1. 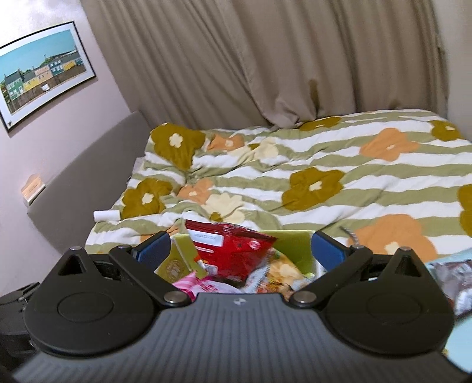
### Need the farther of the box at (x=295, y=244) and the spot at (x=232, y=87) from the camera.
spot at (x=232, y=87)

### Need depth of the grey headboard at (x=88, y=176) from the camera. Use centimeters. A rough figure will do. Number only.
101

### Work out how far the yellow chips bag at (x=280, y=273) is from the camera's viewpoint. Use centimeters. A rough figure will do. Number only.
24

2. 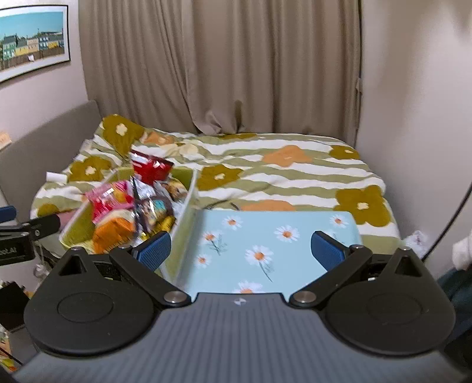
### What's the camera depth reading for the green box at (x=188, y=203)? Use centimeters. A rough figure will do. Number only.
44

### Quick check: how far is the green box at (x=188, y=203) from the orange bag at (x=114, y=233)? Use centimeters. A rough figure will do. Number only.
16

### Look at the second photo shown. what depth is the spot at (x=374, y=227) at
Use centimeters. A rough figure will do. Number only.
72

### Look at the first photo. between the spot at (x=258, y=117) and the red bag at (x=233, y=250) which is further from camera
spot at (x=258, y=117)

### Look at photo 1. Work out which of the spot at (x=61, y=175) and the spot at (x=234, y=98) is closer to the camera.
spot at (x=61, y=175)

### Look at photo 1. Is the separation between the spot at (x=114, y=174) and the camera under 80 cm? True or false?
false

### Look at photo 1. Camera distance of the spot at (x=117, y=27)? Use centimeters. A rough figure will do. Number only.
104

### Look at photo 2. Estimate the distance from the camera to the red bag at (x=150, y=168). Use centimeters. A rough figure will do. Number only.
49

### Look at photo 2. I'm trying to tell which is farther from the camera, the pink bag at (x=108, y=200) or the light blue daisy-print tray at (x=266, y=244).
light blue daisy-print tray

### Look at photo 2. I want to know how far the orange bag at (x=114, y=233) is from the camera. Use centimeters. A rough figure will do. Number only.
36

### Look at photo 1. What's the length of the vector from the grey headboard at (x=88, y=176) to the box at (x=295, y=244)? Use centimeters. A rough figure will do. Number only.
117

